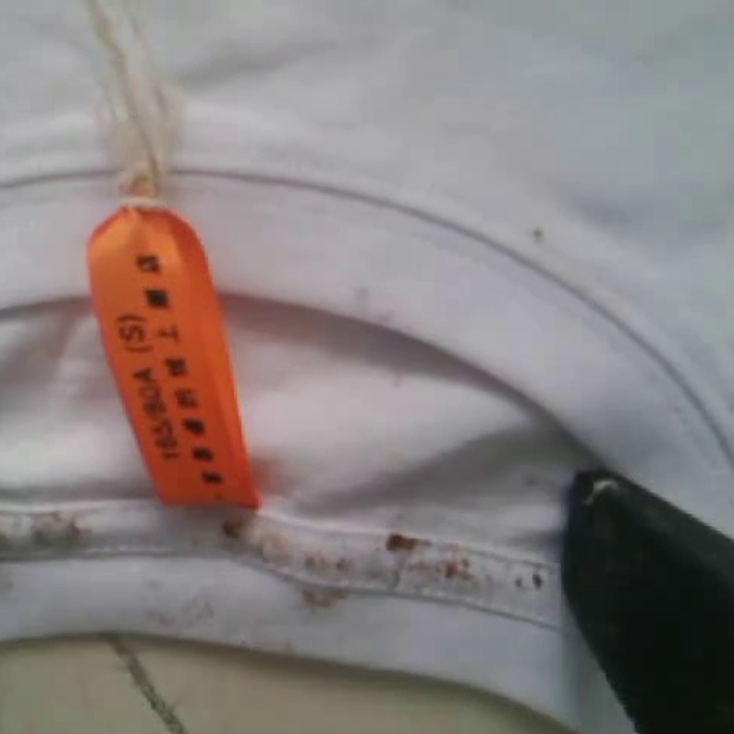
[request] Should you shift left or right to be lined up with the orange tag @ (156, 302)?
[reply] left
